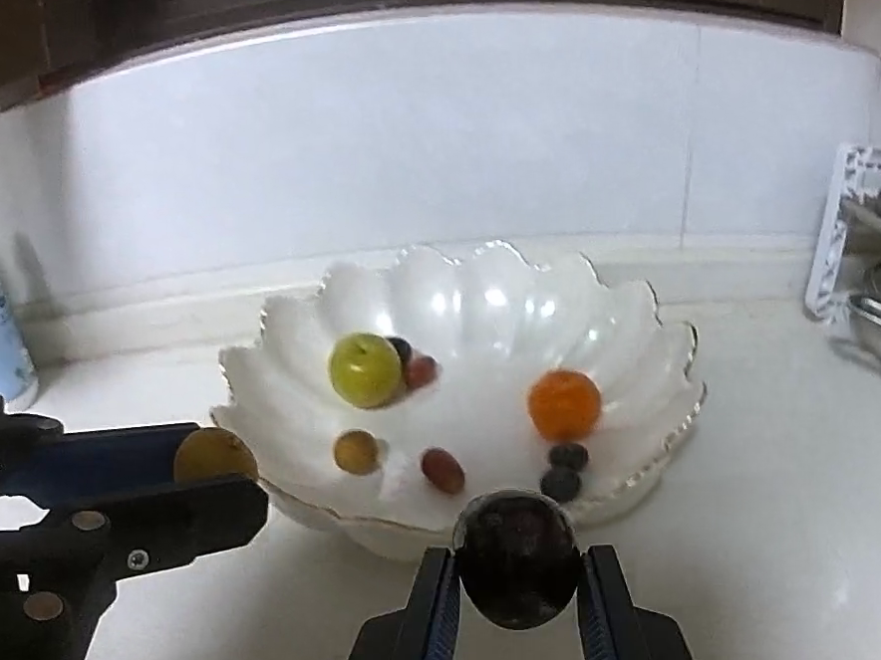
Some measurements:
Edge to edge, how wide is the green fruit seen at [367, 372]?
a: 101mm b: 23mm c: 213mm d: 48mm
d
